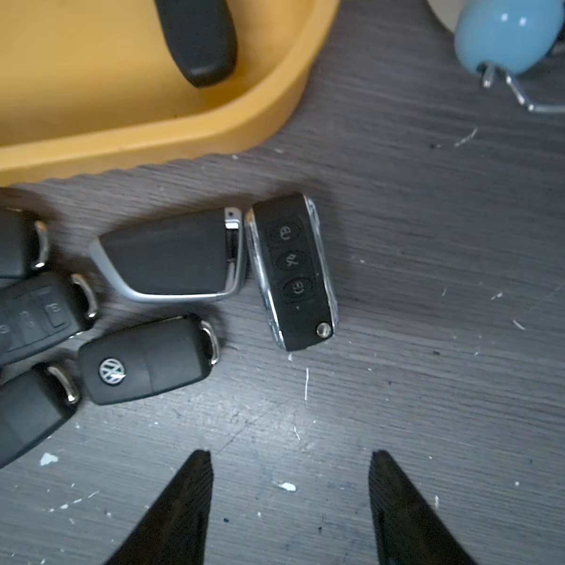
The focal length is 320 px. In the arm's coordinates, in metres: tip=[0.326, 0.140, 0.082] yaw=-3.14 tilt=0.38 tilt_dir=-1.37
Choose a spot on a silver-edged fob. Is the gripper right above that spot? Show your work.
Silver-edged fob: at (169, 257)
Where the gripper would land: (313, 372)
Error right in the picture ≈ -0.069 m
Error up in the picture ≈ 0.056 m
Picture right, in the arm's axes = (cos(yaw), sin(yaw)) = (cos(-3.14), sin(-3.14)) = (-1.000, -0.002)
Picture up, in the arm's axes = (-sin(yaw), cos(yaw)) = (0.002, -1.000)
Move = error right × picture right + error up × picture up = -0.069 × (-1.000, -0.002) + 0.056 × (0.002, -1.000) = (0.069, -0.056) m
Target = tip + move = (0.326, 0.140) + (0.069, -0.056) = (0.395, 0.084) m
Length of the move = √(0.069² + (-0.056)²) = 0.089 m
Lined up (within 0.02 m)? 0.089 ≥ 0.02, so no
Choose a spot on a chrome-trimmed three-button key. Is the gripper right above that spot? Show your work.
Chrome-trimmed three-button key: at (294, 273)
Where the gripper would land: (313, 372)
Error right in the picture ≈ -0.008 m
Error up in the picture ≈ 0.050 m
Picture right, in the arm's axes = (cos(yaw), sin(yaw)) = (cos(-3.14), sin(-3.14)) = (-1.000, -0.002)
Picture up, in the arm's axes = (-sin(yaw), cos(yaw)) = (0.002, -1.000)
Move = error right × picture right + error up × picture up = -0.008 × (-1.000, -0.002) + 0.050 × (0.002, -1.000) = (0.008, -0.050) m
Target = tip + move = (0.326, 0.140) + (0.008, -0.050) = (0.334, 0.090) m
Length of the move = √(0.008² + (-0.050)²) = 0.051 m
Lined up (within 0.02 m)? 0.051 ≥ 0.02, so no
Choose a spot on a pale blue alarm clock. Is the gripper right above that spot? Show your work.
Pale blue alarm clock: at (506, 34)
Where the gripper would land: (313, 372)
Error right in the picture ≈ 0.066 m
Error up in the picture ≈ 0.130 m
Picture right, in the arm's axes = (cos(yaw), sin(yaw)) = (cos(-3.14), sin(-3.14)) = (-1.000, -0.002)
Picture up, in the arm's axes = (-sin(yaw), cos(yaw)) = (0.002, -1.000)
Move = error right × picture right + error up × picture up = 0.066 × (-1.000, -0.002) + 0.130 × (0.002, -1.000) = (-0.066, -0.130) m
Target = tip + move = (0.326, 0.140) + (-0.066, -0.130) = (0.260, 0.010) m
Length of the move = √((-0.066)² + (-0.130)²) = 0.146 m
Lined up (within 0.02 m)? 0.146 ≥ 0.02, so no
